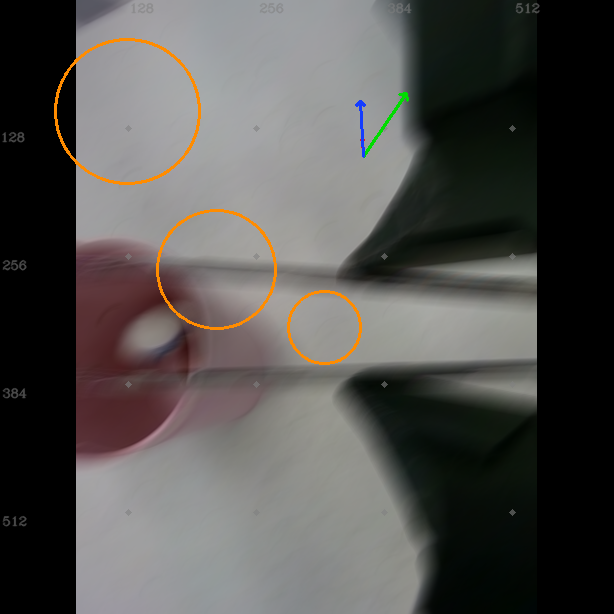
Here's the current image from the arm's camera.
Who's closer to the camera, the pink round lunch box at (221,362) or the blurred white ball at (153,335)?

the pink round lunch box

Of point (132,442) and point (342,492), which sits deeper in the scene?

point (342,492)

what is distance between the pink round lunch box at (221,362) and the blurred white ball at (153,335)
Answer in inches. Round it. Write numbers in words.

three inches

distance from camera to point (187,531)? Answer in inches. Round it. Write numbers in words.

twelve inches

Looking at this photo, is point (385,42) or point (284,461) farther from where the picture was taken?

point (385,42)

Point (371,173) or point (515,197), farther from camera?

point (371,173)

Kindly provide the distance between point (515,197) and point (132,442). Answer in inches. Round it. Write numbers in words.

eight inches

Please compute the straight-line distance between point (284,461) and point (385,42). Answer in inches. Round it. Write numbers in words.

sixteen inches

